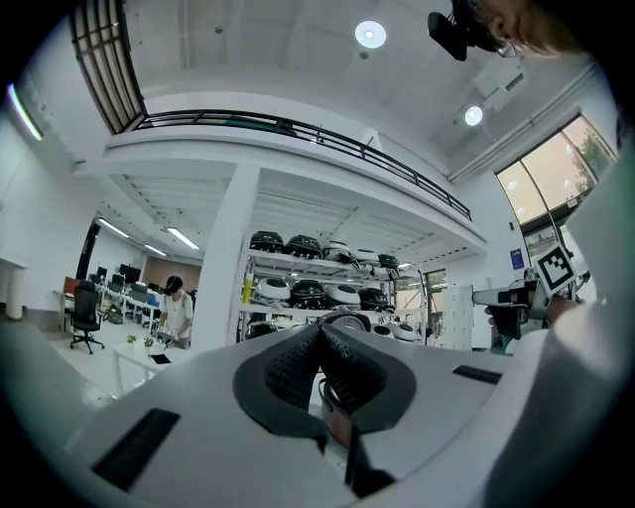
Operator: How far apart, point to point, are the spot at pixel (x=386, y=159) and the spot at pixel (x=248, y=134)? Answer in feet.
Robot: ~7.6 ft
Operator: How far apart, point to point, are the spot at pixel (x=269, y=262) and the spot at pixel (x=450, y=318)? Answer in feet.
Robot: ~16.1 ft
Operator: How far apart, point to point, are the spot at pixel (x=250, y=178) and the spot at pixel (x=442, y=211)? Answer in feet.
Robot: ~9.4 ft
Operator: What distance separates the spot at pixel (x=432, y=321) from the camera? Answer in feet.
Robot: ~13.7 ft
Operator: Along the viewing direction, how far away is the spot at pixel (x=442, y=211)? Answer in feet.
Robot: ~6.8 ft
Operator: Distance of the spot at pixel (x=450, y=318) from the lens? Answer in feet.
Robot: ~10.4 ft
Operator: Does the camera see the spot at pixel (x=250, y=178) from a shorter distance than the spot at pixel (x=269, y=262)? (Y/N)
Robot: Y
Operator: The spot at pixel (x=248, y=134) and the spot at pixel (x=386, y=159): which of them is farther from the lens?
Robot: the spot at pixel (x=386, y=159)
